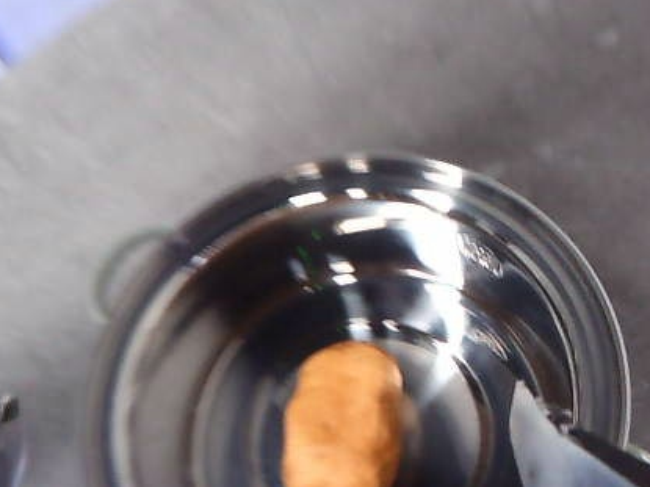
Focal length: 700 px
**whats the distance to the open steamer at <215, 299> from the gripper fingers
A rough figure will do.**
26 centimetres

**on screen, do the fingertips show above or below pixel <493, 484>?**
Above

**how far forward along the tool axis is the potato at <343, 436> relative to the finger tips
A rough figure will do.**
16 centimetres

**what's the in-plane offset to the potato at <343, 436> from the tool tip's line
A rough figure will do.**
Right by 3 centimetres; down by 11 centimetres

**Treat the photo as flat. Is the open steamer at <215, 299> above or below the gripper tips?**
Above

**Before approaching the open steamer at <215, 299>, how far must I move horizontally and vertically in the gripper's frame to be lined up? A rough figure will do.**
Left by 3 centimetres; down by 8 centimetres

